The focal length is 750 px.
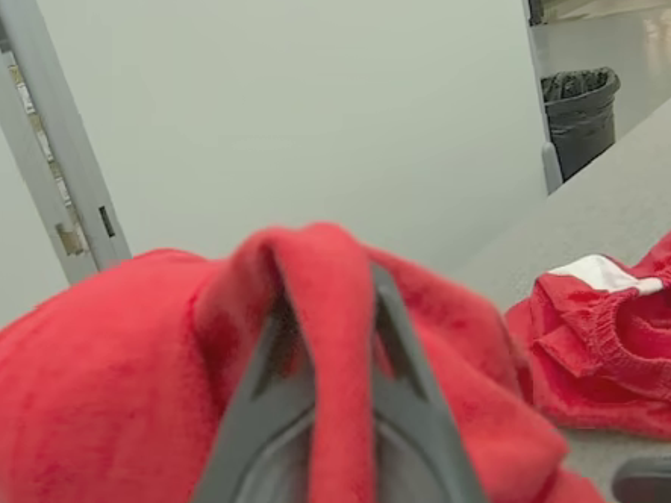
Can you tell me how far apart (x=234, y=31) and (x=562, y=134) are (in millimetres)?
852

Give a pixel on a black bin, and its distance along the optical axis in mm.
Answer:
[582,112], 1514 mm

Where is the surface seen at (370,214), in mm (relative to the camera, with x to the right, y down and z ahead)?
(54, -56, 1104)

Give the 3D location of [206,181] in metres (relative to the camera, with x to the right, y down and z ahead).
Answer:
(-0.152, -0.085, 0.885)

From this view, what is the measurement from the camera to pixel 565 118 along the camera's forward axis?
4.971 ft

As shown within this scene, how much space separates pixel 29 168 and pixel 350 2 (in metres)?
0.537

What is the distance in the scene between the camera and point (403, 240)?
1154 mm

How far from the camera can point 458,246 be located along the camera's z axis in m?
1.278

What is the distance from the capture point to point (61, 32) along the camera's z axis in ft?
2.447

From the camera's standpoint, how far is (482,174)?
132.2 cm

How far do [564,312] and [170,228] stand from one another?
1.651 ft

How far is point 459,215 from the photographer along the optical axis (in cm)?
127.6

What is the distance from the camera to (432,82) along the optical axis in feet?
3.942

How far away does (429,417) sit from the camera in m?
0.076
